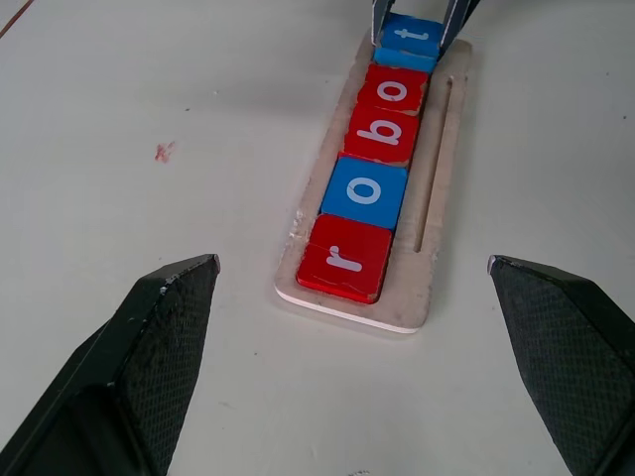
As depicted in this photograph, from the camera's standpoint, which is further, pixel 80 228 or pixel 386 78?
pixel 386 78

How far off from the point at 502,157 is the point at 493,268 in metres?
0.107

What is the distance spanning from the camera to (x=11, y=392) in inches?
5.33

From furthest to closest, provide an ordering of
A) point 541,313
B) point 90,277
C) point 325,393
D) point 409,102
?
point 409,102 > point 90,277 > point 325,393 > point 541,313

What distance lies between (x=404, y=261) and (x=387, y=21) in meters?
0.127

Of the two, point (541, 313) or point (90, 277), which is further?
point (90, 277)

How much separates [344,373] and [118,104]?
0.174m

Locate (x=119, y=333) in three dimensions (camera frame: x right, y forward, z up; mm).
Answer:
(-33, 63, -15)

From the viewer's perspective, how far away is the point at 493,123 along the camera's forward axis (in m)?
0.193

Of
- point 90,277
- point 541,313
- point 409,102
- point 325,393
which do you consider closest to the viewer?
point 541,313

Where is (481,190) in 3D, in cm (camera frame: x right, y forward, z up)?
(7.3, 17.5, 2.2)

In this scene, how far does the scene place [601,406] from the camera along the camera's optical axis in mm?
63

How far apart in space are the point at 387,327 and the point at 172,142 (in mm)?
133

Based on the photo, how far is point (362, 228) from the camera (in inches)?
6.02

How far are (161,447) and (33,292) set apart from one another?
12.2cm

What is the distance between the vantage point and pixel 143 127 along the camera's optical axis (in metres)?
0.193

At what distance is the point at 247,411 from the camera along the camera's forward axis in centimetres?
13.4

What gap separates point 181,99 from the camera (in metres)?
0.201

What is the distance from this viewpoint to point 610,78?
207 mm

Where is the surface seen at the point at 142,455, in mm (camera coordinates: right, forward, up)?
(-29, 64, -36)

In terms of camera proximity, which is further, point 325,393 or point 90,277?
point 90,277

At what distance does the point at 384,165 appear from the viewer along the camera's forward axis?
168 mm

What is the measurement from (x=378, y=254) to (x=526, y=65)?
0.494ft
